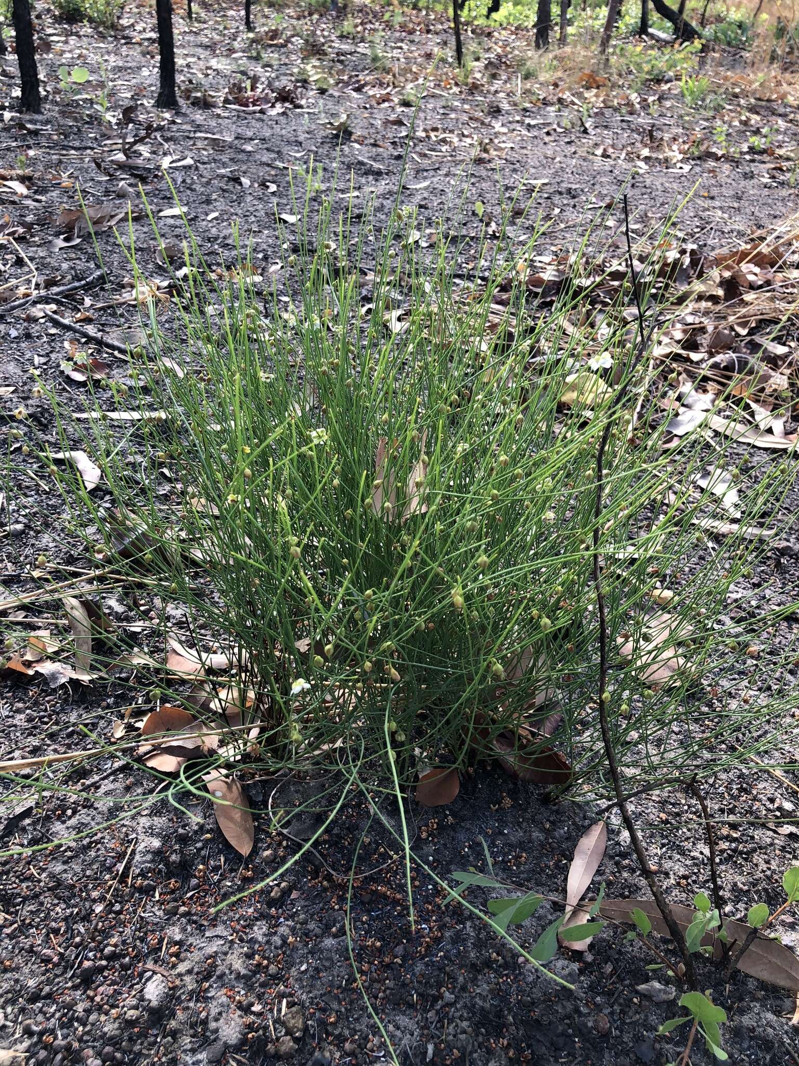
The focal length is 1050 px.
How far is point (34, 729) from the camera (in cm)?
74.3
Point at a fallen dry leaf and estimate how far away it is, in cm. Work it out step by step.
Position in the image: (583, 877)
Edges: (570, 947), (596, 822)
Size in the image = sqrt((596 - 570)^2 + (947 - 822)^2) = 128 px
Real size: about 8.3 cm
Depth = focal length * real size / size in the image = 1050 * 8.3 / 128 = 68.1 cm
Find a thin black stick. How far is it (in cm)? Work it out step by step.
Position in the image: (603, 620)
Edges: (624, 200), (688, 983)
Size in the image = sqrt((688 - 624)^2 + (983 - 200)^2) = 786 px
Real size: about 45.3 cm
Depth = focal length * real size / size in the image = 1050 * 45.3 / 786 = 60.5 cm
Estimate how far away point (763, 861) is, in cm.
71.5
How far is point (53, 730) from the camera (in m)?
0.734
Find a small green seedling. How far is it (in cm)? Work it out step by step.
Position in the image: (523, 913)
Edges: (453, 876), (587, 938)
Size in the image = sqrt((587 - 453)^2 + (938 - 876)^2) = 148 px
Real size: about 8.1 cm
Depth = focal length * real size / size in the image = 1050 * 8.1 / 148 = 57.5 cm
